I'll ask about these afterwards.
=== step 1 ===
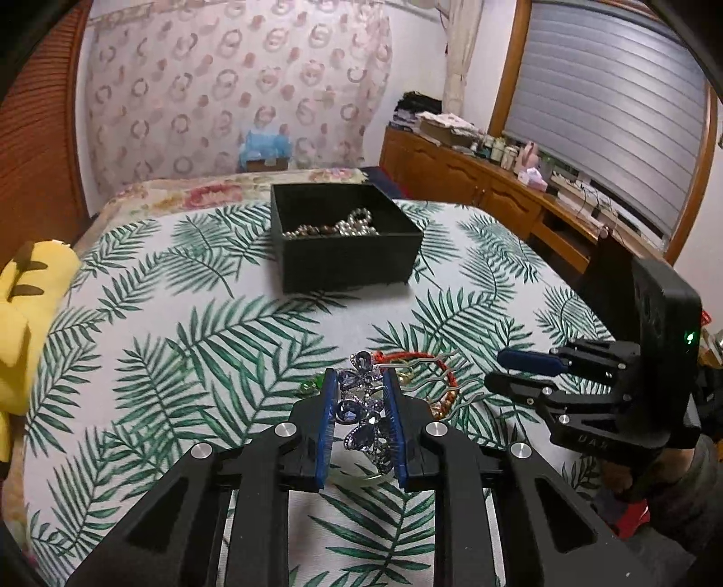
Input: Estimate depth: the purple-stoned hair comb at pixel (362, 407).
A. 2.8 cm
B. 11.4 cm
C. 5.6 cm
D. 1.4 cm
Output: B.
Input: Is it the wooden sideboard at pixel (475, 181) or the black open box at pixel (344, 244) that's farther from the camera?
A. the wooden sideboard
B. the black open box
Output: A.
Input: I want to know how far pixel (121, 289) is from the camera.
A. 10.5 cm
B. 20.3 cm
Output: B.
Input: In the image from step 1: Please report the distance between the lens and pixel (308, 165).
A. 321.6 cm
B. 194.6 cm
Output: B.
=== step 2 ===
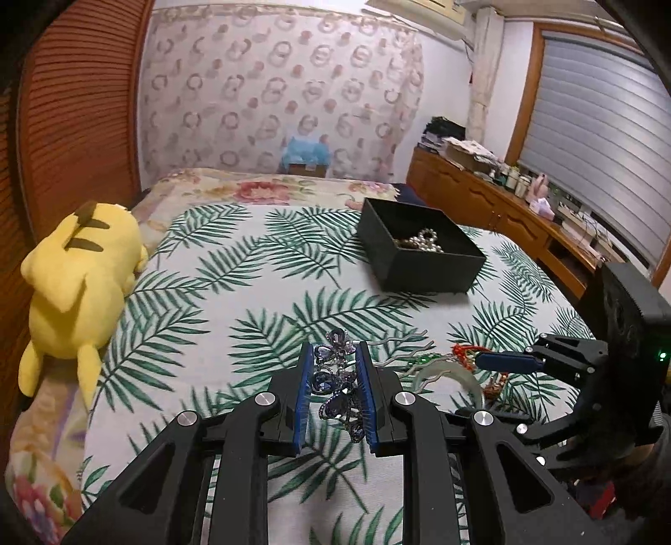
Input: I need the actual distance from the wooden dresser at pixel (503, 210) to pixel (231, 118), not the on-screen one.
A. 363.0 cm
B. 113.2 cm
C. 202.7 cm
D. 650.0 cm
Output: C.
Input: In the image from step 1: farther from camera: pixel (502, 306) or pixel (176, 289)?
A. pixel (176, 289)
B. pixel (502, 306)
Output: B.
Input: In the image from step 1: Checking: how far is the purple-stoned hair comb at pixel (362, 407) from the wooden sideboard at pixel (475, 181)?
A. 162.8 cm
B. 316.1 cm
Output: A.
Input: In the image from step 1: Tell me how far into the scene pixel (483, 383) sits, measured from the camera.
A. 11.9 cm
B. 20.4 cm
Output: B.
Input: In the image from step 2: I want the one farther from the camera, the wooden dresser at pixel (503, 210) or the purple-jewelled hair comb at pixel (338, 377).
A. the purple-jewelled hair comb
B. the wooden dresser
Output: B.
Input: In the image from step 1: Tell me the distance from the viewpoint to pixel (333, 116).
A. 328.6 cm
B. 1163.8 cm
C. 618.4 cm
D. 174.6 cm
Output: D.
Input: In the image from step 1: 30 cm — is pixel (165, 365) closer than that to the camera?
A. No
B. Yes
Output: B.
